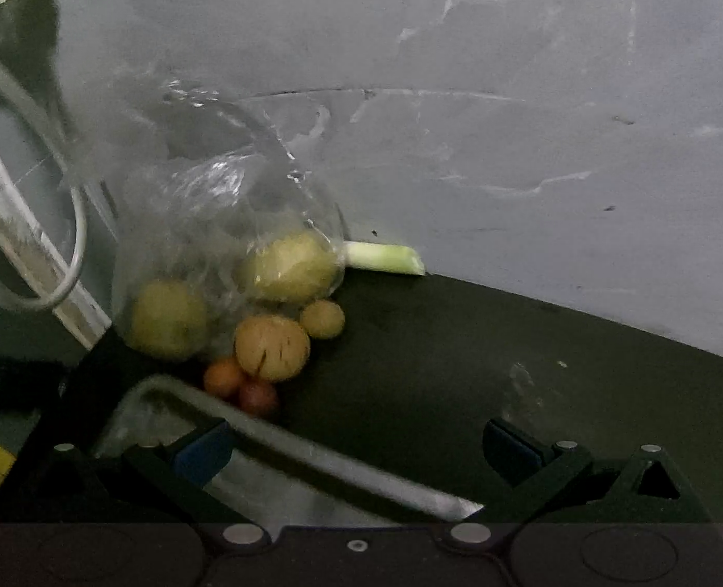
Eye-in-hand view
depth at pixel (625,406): 19 cm.
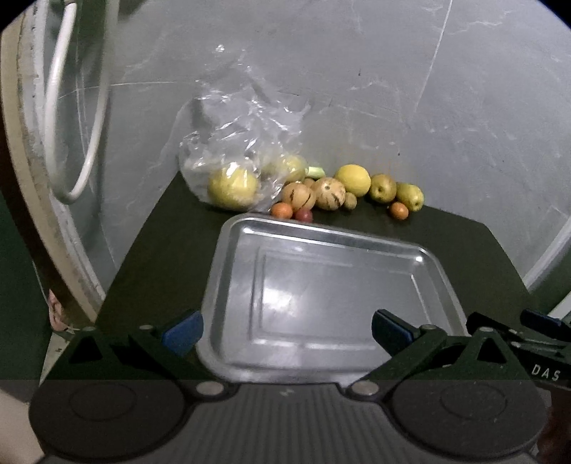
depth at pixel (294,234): 34 cm.
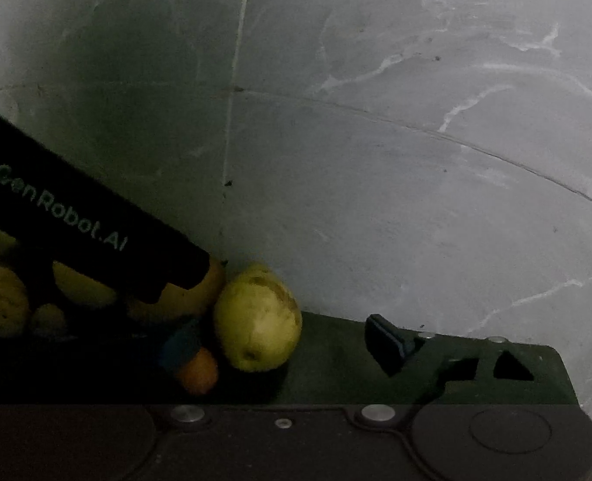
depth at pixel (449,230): 19 cm.
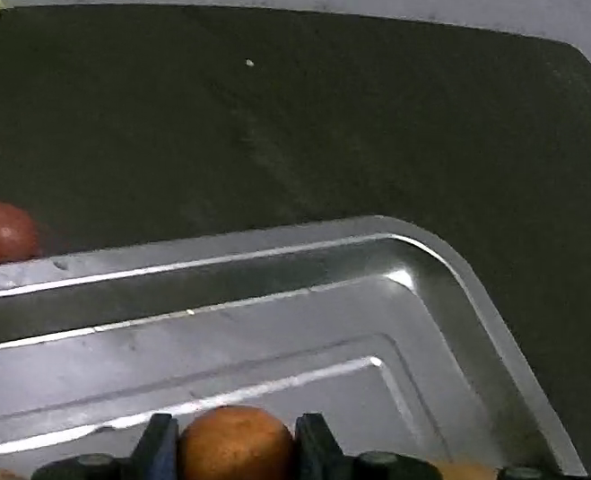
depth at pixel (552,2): 46 cm.
